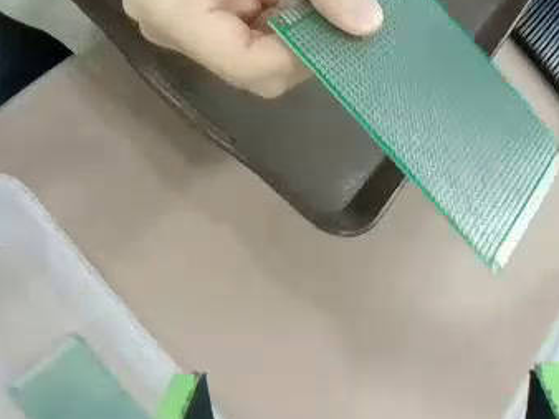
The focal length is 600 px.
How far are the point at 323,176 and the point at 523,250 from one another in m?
0.401

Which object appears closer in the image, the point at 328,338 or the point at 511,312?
the point at 328,338

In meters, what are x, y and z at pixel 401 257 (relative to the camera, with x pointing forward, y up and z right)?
(0.621, -0.051, 0.128)

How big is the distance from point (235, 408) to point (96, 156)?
0.258m

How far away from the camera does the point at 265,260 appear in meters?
0.566

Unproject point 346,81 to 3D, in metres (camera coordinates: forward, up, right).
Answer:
(0.230, 0.050, 0.026)

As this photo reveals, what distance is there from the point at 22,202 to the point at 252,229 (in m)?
0.232

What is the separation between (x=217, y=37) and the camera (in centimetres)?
24.0

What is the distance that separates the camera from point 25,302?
0.474m

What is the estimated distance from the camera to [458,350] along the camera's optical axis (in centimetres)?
61.7

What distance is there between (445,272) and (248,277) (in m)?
0.226

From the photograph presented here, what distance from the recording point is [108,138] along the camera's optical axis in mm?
543

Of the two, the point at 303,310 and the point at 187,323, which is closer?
the point at 187,323

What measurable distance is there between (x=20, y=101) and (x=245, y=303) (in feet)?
0.928

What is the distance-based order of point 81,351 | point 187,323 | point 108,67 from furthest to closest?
point 108,67 → point 187,323 → point 81,351

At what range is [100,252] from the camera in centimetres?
51.1

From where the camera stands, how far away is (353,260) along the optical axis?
599mm

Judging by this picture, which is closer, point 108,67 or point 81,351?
point 81,351

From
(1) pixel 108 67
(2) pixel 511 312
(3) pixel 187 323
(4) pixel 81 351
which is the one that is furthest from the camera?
(2) pixel 511 312

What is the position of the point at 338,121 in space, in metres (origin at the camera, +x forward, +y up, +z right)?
(0.412, 0.061, 0.040)

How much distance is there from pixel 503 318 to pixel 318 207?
0.375 meters

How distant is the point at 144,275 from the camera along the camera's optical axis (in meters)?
0.520

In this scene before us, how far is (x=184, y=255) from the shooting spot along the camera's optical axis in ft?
1.768
